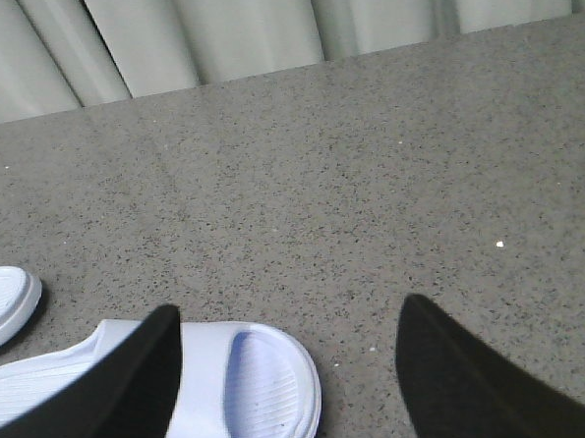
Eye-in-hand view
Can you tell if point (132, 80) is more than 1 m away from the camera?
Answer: No.
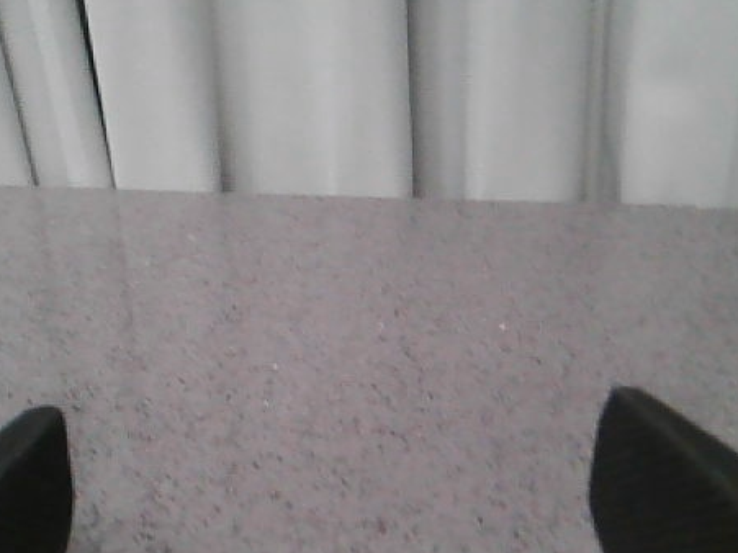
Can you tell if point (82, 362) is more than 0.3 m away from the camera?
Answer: Yes.
